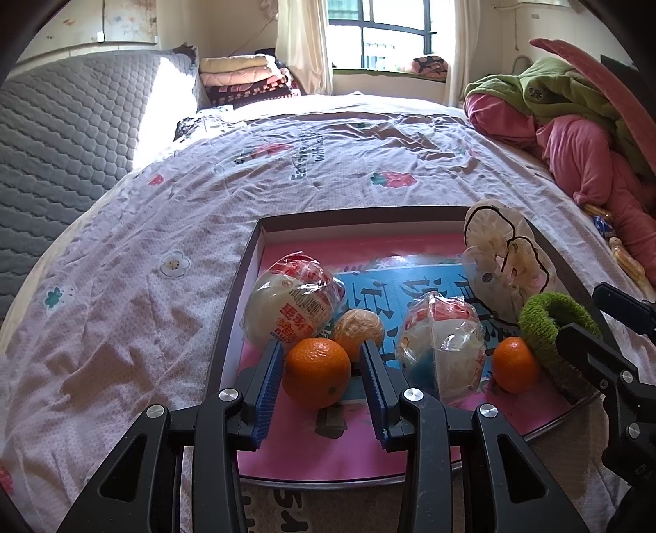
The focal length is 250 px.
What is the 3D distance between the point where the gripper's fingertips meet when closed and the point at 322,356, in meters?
0.007

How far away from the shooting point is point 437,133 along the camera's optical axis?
0.54 m

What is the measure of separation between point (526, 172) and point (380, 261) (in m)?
0.44

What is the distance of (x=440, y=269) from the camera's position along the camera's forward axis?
212mm

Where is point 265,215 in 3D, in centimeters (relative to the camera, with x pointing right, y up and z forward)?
(-7.2, 8.2, 30.1)

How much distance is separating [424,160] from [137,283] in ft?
1.61

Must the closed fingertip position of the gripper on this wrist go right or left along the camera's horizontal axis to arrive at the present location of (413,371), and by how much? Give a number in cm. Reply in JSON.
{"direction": "right", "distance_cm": 4.4}

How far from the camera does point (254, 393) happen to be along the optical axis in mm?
79

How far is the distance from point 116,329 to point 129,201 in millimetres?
345

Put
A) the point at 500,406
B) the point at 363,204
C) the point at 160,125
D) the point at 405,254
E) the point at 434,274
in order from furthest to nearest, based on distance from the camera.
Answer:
the point at 160,125
the point at 363,204
the point at 405,254
the point at 434,274
the point at 500,406

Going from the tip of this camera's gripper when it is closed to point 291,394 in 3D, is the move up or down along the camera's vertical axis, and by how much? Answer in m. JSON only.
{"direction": "down", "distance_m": 0.025}

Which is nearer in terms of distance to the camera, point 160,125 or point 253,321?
point 253,321

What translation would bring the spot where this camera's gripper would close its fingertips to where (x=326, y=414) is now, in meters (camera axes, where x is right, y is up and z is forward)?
(0.001, -0.044, 0.004)

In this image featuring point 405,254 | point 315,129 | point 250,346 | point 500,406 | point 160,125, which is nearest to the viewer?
point 500,406

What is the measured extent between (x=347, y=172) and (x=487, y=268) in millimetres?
270

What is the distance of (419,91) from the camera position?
80.18 inches

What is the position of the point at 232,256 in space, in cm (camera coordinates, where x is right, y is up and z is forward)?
(-9.4, 2.6, 24.8)

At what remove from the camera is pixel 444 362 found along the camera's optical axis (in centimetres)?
10.3

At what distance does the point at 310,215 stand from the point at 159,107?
1122mm

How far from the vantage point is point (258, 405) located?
0.245 ft

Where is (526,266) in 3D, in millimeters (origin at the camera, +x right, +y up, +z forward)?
(168, 12, 161)

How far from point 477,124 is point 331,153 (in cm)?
65.0

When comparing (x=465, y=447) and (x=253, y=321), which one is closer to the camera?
(x=465, y=447)

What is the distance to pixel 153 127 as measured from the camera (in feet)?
2.39

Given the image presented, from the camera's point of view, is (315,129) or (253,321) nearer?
(253,321)

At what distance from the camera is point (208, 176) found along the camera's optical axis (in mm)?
376

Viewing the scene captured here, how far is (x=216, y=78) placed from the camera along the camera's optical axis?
115.4 cm
